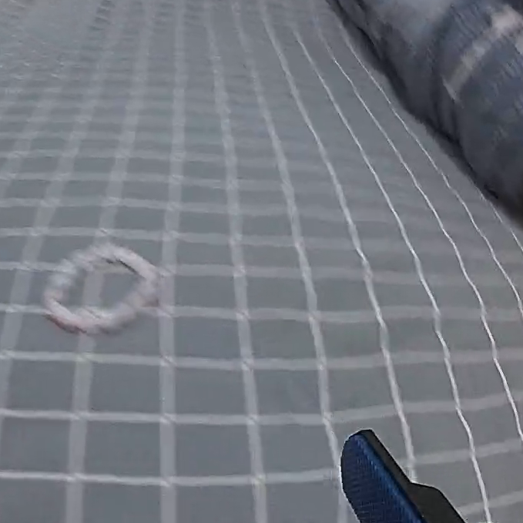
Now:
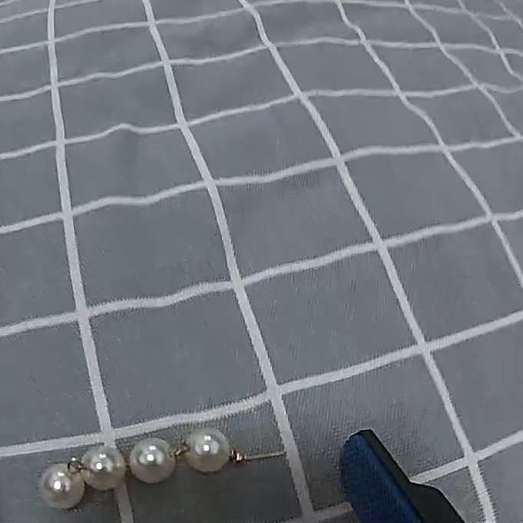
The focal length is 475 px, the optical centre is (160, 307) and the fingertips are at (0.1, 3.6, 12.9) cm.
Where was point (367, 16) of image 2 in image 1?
[453, 327]
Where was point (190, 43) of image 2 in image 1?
[339, 347]
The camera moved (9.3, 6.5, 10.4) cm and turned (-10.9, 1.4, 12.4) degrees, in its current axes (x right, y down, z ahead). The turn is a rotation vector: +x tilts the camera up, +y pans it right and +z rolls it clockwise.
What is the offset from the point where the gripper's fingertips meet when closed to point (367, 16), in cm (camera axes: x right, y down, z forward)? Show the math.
Match in image 1: (453, 327)
Lens distortion: too large to triangulate
Depth by eye: about 19.8 cm
Right of the camera: about 10.9 cm
Down from the camera: about -15.3 cm
Offset = (right, down, depth) - fingertips = (10.9, -15.3, 19.8) - (0.1, 3.6, 12.9) = (10.8, -18.9, 6.9) cm
If I closed now, would that point be between the fingertips? no
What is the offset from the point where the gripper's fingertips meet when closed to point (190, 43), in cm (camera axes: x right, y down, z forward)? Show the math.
Match in image 1: (339, 347)
Lens distortion: too large to triangulate
Depth by eye: about 19.3 cm
Right of the camera: about 1.4 cm
Down from the camera: about -12.1 cm
Offset = (right, down, depth) - fingertips = (1.4, -12.1, 19.3) - (0.1, 3.6, 12.9) = (1.3, -15.7, 6.4) cm
If I closed now, would that point be between the fingertips? no
